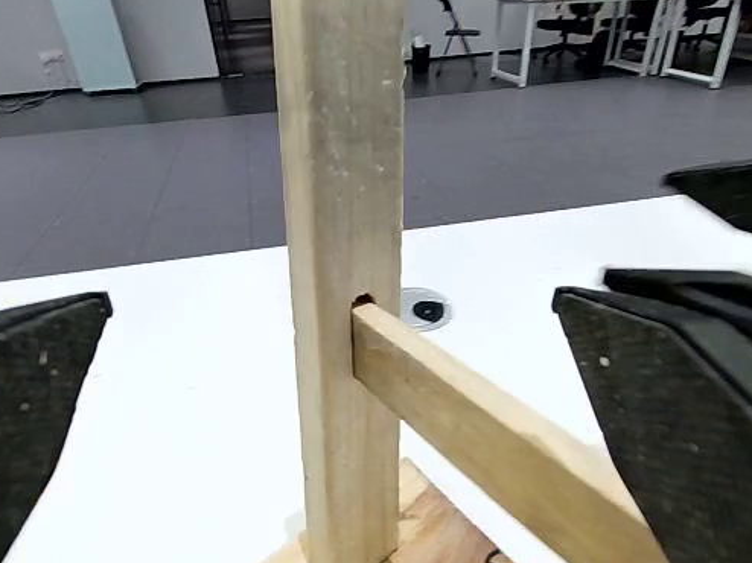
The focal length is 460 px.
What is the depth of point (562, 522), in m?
0.107
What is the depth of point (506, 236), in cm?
52.4
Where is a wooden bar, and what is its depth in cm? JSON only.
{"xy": [338, 23], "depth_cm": 11.9}
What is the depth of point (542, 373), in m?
0.333
